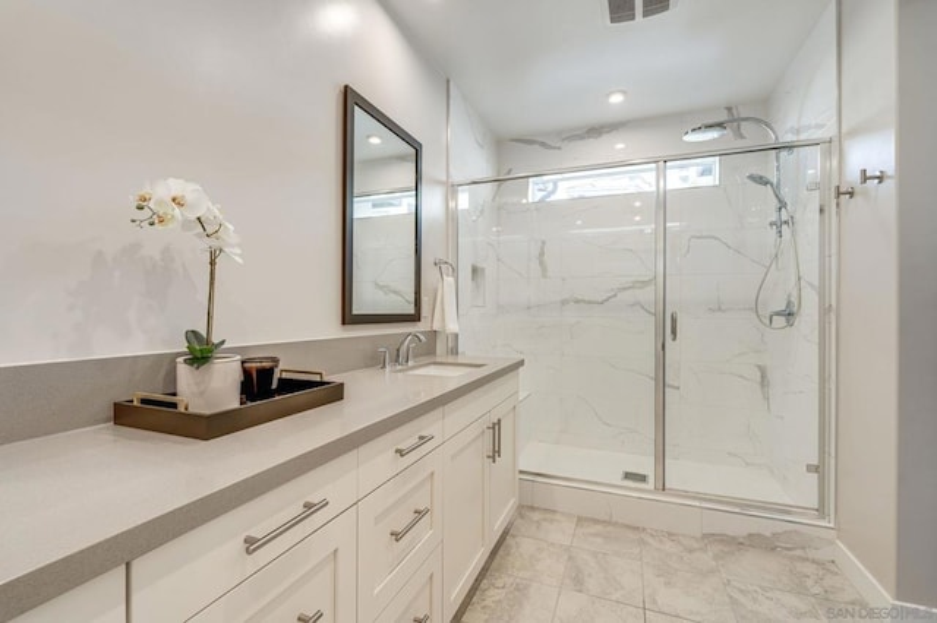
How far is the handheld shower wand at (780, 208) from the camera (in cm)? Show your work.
Edges: (748, 173), (781, 236)
Actual span ≈ 40.8 cm
Apparent span = √((781 − 748)² + (236 − 173)²) = 71 px
Focal length ≈ 420 px
Depth = focal length × actual span / apparent span = 420 × 40.8 / 71 = 241.4 cm
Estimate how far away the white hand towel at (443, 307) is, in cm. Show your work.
Edges: (445, 275), (445, 332)
Actual span ≈ 31.8 cm
Apparent span = 332 − 275 = 57 px
Depth = focal length × actual span / apparent span = 420 × 31.8 / 57 = 234.3 cm
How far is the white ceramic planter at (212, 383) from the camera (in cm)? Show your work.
Edges: (175, 378), (242, 378)
Actual span ≈ 14.5 cm
Apparent span = 242 − 175 = 67 px
Depth = focal length × actual span / apparent span = 420 × 14.5 / 67 = 90.9 cm
